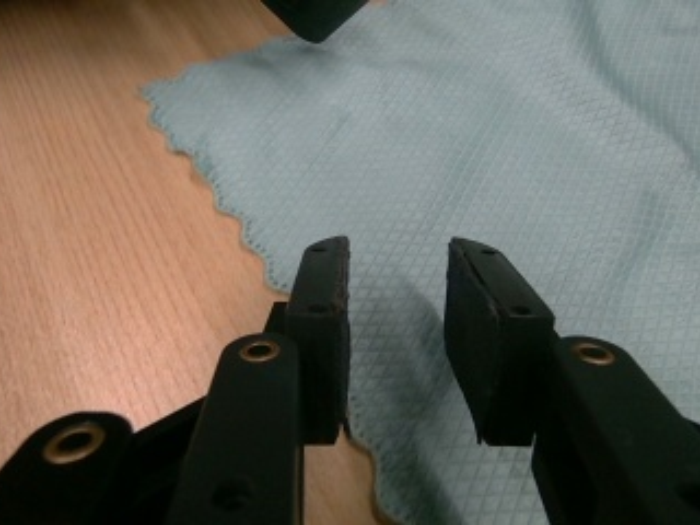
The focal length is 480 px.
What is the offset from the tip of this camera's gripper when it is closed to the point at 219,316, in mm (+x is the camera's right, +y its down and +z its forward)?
(-43, 7, 4)

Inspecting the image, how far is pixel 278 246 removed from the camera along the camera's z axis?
0.412ft

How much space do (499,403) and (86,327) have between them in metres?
0.096

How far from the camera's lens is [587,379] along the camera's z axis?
0.061 m

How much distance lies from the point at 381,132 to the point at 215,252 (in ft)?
0.203

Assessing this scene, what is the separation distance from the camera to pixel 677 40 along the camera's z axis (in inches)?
6.58

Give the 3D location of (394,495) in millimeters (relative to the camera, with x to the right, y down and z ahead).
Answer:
(9, 47, 95)

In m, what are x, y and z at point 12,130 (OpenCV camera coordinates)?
(-0.104, -0.041, 0.148)

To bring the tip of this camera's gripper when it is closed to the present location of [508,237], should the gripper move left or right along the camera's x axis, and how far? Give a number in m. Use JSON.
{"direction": "right", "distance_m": 0.031}

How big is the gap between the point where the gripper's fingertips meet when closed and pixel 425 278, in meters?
0.011

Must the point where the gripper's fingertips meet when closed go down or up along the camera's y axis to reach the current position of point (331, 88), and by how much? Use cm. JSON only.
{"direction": "up", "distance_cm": 6.3}

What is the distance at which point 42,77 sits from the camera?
160mm

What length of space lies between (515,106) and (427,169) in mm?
41

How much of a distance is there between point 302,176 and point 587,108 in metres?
0.094

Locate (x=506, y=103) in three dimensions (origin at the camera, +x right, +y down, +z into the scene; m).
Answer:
(0.050, -0.051, 0.152)

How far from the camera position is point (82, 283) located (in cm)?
12.1

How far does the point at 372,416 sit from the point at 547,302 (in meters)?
0.051

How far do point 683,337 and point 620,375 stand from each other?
0.217ft

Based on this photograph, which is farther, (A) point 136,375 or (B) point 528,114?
(B) point 528,114

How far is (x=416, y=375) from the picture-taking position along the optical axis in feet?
0.353

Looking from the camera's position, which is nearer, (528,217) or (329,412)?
(329,412)

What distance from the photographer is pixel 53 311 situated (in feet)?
0.383

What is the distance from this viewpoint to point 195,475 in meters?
0.048

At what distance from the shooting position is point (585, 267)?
12.1cm

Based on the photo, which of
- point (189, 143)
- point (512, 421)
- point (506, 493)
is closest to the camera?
point (512, 421)

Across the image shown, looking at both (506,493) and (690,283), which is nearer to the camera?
(506,493)

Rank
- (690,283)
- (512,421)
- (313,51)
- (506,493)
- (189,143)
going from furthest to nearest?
(313,51) > (189,143) > (690,283) > (506,493) > (512,421)
